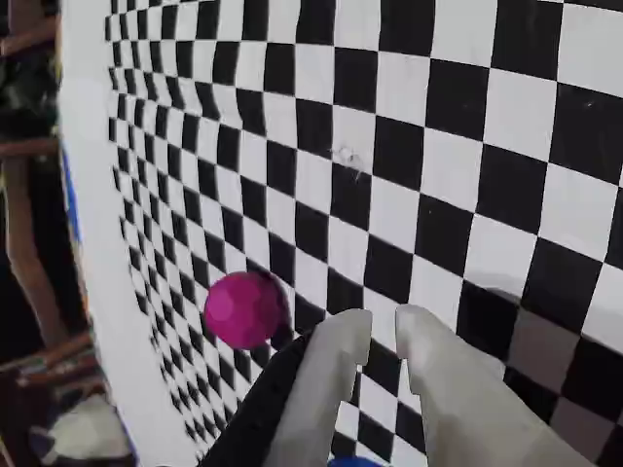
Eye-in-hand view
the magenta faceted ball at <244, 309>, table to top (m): 0.03
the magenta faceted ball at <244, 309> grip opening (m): 0.03
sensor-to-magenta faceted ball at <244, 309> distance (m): 0.21
